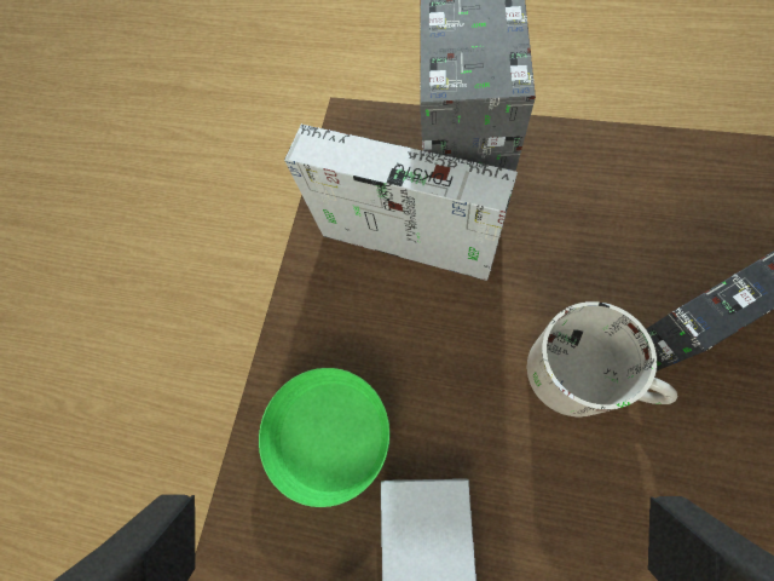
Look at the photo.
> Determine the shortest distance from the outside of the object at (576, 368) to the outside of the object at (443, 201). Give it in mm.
about 79 mm
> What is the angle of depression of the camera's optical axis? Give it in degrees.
about 69 degrees
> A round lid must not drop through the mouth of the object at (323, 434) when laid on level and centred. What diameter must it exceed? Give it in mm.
about 119 mm
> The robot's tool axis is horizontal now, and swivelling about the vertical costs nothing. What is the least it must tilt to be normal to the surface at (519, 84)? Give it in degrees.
about 90 degrees
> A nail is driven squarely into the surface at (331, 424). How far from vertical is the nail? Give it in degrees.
about 0 degrees
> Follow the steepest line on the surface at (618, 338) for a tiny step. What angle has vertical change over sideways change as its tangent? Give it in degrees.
about 89 degrees
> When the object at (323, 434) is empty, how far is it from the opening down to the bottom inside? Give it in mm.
about 31 mm
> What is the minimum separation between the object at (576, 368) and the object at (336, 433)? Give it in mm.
about 140 mm
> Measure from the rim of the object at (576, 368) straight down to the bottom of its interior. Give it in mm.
about 74 mm
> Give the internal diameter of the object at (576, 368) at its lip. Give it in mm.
about 83 mm
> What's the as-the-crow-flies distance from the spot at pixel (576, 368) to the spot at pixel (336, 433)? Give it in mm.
about 242 mm
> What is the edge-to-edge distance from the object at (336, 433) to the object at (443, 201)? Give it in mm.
about 141 mm
